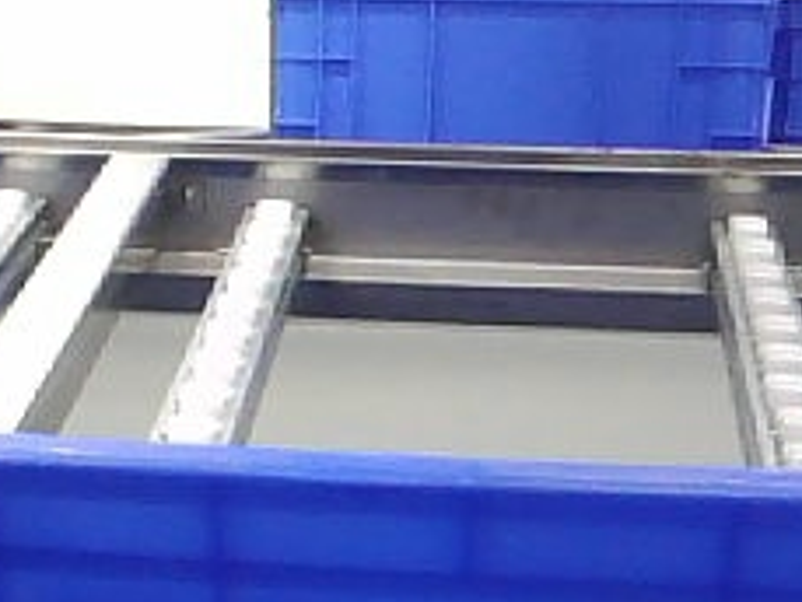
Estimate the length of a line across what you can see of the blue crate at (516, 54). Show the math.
Real size ≈ 41.4 cm
Opposite edges: (274, 53), (767, 58)
Size in pixels = √((767 - 274)² + (58 - 53)²) = 493 px
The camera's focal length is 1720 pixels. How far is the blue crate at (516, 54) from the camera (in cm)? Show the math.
Depth = focal length × real size / size in pixels = 1720 × 41.4 / 493 = 144.4 cm
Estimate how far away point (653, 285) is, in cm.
110.6
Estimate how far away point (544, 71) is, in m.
1.461
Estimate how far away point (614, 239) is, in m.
1.124
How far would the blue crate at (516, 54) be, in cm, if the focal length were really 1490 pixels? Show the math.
Depth = focal length × real size / size in pixels = 1490 × 41.4 / 493 = 125.1 cm
